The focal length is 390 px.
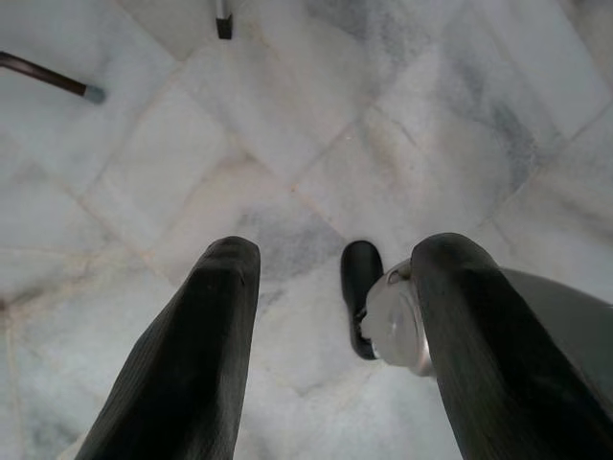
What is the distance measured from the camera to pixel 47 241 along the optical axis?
637 mm

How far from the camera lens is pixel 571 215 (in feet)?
2.129

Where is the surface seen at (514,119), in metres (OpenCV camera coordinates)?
(0.339, -0.184, 0.646)

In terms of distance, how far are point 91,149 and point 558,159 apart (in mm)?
774

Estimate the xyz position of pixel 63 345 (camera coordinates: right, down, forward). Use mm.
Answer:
(-410, 192, 644)

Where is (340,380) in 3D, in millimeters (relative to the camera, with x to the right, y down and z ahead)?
(49, 249, 644)

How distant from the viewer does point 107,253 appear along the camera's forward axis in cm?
63.2

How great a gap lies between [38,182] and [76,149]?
83 millimetres

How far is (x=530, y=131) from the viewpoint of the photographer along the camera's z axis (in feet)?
2.122

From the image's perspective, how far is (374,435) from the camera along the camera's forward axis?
25.48 inches

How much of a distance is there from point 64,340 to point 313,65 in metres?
0.613

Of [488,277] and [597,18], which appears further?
[597,18]

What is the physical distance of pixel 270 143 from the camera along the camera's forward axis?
63.9 centimetres

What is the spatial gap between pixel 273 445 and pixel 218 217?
0.389 meters

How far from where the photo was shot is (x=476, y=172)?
64.4cm

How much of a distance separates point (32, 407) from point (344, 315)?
1.766 feet

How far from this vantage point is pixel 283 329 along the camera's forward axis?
63.2cm

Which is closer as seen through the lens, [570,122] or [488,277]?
[488,277]

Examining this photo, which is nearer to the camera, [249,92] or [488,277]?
[488,277]

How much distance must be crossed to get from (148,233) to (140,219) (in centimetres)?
2.6

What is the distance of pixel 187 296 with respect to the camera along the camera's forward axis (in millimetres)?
70
